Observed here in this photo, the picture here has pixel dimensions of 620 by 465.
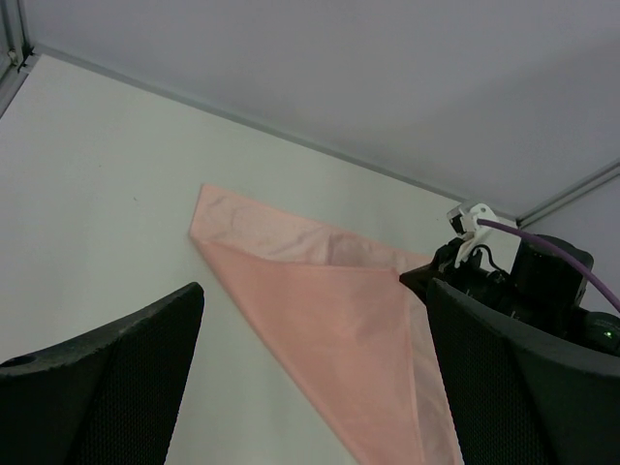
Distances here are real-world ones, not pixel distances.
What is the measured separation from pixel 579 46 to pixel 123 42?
756 millimetres

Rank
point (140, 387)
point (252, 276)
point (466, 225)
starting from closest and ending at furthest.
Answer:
point (140, 387) → point (466, 225) → point (252, 276)

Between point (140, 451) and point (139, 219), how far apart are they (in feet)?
1.68

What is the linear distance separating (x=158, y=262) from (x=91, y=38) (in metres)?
0.39

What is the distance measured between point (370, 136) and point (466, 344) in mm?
736

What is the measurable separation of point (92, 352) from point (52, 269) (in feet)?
1.60

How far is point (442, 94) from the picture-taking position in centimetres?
70.9

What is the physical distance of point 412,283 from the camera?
568 mm

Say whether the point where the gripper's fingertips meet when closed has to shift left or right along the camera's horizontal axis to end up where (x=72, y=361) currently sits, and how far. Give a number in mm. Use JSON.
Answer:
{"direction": "left", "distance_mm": 43}

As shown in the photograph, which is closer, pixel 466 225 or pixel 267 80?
pixel 466 225

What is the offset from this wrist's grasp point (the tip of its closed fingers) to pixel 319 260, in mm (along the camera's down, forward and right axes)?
(25, 517, 8)

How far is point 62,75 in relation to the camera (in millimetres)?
612

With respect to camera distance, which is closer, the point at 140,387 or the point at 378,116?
the point at 140,387

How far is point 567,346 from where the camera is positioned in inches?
3.28

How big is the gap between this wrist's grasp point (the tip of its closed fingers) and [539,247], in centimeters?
34.2

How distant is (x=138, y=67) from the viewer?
65.9 centimetres

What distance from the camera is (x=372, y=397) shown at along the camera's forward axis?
1.923 feet

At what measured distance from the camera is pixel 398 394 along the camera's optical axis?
60.9cm

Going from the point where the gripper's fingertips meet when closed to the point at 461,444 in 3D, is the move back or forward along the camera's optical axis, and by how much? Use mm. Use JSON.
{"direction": "back", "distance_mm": 37}

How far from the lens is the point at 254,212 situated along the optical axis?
0.65m

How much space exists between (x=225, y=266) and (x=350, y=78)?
1.306 ft

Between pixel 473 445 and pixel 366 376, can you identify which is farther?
pixel 366 376

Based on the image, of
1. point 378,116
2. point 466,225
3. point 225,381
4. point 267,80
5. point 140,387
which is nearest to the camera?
point 140,387

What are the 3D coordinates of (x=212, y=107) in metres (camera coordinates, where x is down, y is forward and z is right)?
(-0.244, 0.721, -0.196)

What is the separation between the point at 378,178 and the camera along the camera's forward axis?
0.84m

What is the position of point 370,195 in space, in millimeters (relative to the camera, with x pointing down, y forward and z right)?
(-84, 804, 116)

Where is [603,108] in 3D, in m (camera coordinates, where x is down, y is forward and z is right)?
(-0.248, 0.739, 0.565)
